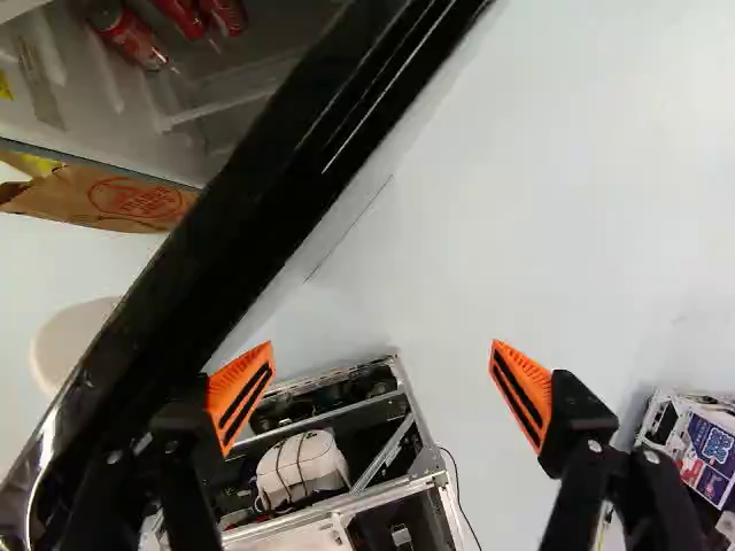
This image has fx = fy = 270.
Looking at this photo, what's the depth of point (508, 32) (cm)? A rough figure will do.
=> About 83 cm
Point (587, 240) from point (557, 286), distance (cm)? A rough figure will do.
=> About 19 cm
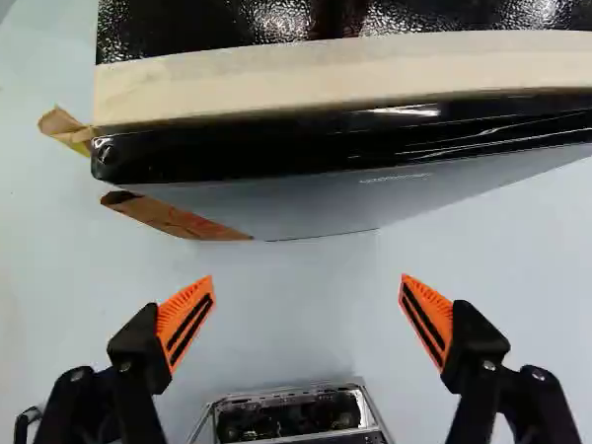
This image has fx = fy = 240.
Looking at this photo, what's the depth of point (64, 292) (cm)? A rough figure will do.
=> About 96 cm
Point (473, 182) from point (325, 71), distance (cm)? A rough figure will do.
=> About 24 cm
